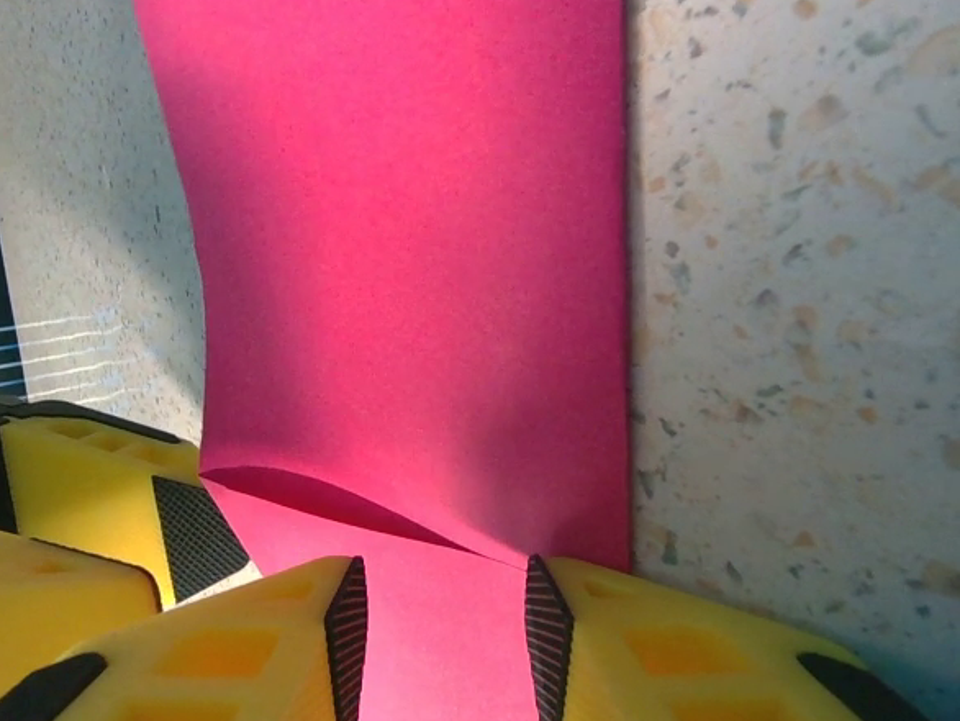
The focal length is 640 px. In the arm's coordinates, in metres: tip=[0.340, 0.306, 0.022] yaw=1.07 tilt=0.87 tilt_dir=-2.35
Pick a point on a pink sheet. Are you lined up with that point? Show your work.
Pink sheet: at (397, 122)
Going straight down, the gripper lands at: (485, 566)
Error right in the image ≈ -0.017 m
Error up in the image ≈ 0.066 m
Image right, in the arm's axes = (cos(yaw), sin(yaw)) = (cos(1.07), sin(1.07)) = (0.480, 0.877)
Image up, in the arm's axes = (-sin(yaw), cos(yaw)) = (-0.877, 0.480)
Move = error right × image right + error up × image up = -0.017 × (0.480, 0.877) + 0.066 × (-0.877, 0.480) = (-0.066, 0.017) m
New position = tip + move = (0.340, 0.306) + (-0.066, 0.017) = (0.274, 0.323) m
Distance to move = √((-0.066)² + 0.017²) = 0.068 m
Lined up (within 0.02 m)? 0.068 ≥ 0.02, so no
